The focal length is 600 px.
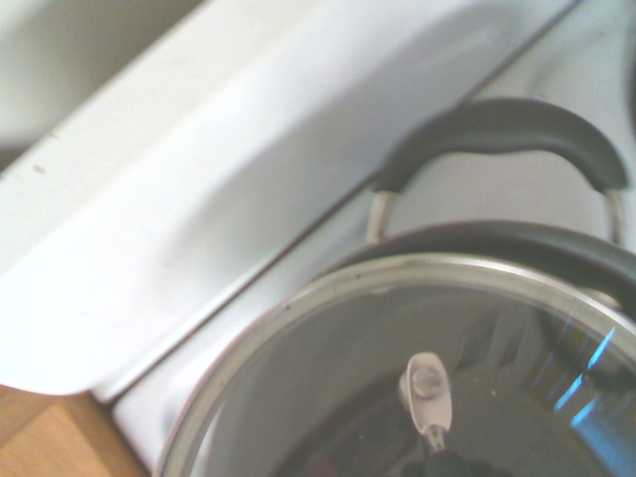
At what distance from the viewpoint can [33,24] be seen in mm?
322

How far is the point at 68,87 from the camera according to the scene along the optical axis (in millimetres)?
315

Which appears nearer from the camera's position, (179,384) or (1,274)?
(1,274)

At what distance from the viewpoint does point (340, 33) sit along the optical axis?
0.658 feet

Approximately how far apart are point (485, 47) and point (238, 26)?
0.129 metres

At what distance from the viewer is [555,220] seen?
0.274 metres

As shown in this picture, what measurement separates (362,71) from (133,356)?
0.158m

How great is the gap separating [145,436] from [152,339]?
0.168ft

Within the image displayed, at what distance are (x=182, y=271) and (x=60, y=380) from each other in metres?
0.066

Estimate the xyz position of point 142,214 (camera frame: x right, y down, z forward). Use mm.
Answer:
(-59, -6, 201)

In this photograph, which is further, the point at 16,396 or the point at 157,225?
the point at 16,396

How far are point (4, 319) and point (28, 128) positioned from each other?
0.498 ft

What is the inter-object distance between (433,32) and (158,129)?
0.377ft

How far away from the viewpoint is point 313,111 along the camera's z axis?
22.1 cm

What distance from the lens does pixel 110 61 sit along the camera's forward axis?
0.314 m

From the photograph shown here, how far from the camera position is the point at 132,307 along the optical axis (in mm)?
239

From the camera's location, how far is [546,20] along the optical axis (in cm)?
28.6

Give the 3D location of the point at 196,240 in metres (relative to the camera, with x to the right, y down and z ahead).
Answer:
(-0.048, 0.003, 0.233)

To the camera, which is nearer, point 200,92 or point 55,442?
point 200,92

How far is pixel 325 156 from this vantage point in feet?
0.817

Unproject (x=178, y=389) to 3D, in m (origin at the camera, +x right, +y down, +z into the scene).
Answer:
(-0.067, 0.074, 0.286)
